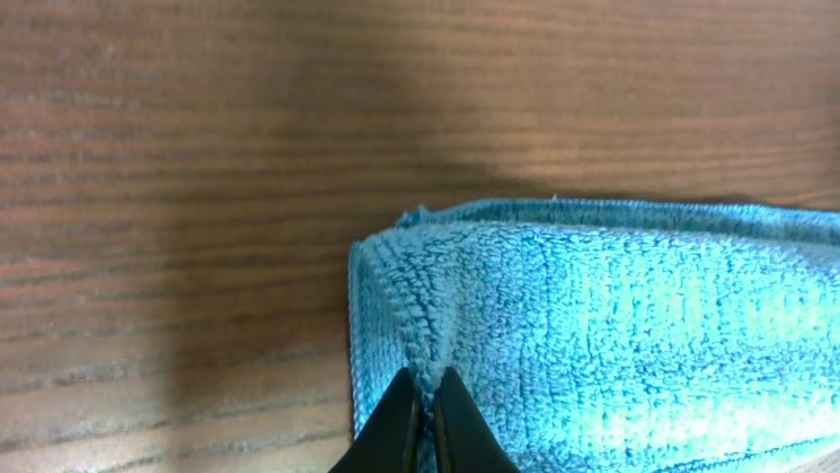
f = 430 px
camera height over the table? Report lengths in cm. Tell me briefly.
The lens's height over the table is 12.5 centimetres.

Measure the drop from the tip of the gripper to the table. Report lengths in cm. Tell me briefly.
The fingertips are 3.5 centimetres off the table.

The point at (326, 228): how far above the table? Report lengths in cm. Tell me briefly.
Relative to the table, the height of the point at (326, 228) is 0.0 centimetres.

